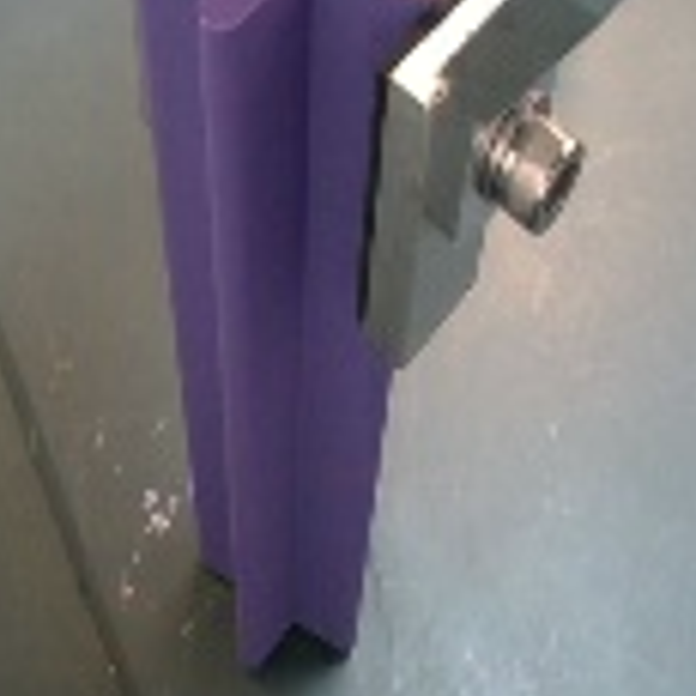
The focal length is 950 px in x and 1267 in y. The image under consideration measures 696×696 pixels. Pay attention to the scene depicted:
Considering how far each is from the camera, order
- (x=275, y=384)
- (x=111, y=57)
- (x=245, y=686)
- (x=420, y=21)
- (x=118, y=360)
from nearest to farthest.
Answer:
(x=420, y=21) < (x=275, y=384) < (x=245, y=686) < (x=118, y=360) < (x=111, y=57)

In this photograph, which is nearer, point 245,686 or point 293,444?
point 293,444

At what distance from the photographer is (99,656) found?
0.711ft

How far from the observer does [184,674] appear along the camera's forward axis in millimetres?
229

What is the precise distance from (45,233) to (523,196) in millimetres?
204

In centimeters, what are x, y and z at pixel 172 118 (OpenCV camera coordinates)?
(-2.6, -2.5, 13.8)

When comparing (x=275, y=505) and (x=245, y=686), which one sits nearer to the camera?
(x=275, y=505)

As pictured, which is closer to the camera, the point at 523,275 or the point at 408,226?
the point at 408,226

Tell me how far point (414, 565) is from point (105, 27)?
6.91 inches

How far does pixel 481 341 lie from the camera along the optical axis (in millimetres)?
278

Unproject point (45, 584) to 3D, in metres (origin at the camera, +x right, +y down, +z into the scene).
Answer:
(-0.072, 0.042, 0.217)

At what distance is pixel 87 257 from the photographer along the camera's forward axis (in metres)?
0.279

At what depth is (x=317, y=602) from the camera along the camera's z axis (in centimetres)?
21.8

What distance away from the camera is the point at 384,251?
0.410 ft

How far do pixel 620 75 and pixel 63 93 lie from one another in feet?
0.608

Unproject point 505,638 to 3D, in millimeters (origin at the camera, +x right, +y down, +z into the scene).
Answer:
(39, 55, 241)

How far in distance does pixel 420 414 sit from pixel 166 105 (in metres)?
0.142

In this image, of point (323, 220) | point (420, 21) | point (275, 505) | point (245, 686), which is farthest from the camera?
point (245, 686)

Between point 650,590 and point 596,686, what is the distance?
1.02 inches

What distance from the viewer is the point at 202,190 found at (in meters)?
0.144

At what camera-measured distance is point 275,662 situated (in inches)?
9.16

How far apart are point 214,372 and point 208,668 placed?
8.0 centimetres

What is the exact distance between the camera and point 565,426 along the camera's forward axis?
0.268 meters
